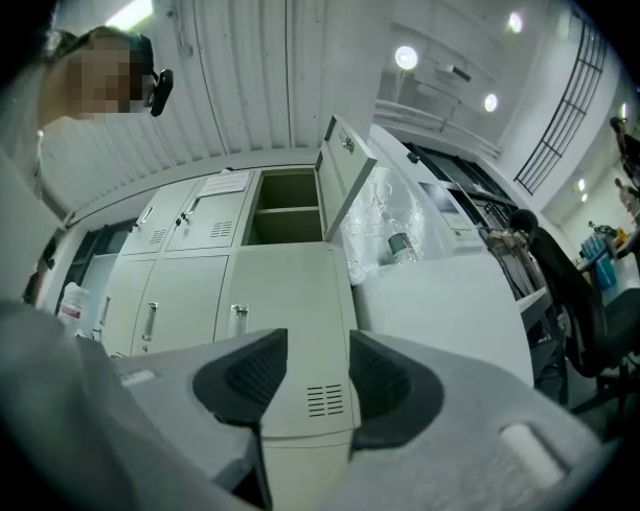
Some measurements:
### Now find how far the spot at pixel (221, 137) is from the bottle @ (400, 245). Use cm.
192.6 centimetres.

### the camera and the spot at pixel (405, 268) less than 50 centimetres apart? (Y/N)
Y.

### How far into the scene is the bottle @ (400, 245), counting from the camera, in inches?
17.6 inches.

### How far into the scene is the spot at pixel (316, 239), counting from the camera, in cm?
71.1 centimetres.

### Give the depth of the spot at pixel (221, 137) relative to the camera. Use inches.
49.2 inches.

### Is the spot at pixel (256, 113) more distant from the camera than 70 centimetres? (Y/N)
Y.

